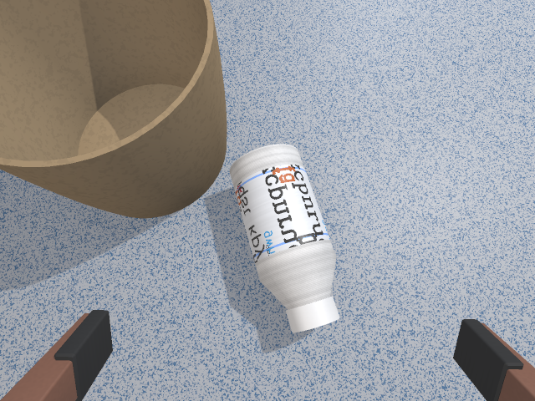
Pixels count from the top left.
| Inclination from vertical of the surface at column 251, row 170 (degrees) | 62 |
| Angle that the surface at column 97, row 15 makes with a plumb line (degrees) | 3 |
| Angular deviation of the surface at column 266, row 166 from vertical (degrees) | 85 |
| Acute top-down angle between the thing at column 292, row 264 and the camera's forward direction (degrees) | 14 |
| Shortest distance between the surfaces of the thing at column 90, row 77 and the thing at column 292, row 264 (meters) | 0.01 |
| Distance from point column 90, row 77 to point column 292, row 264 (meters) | 0.21 |
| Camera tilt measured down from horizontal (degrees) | 72 |
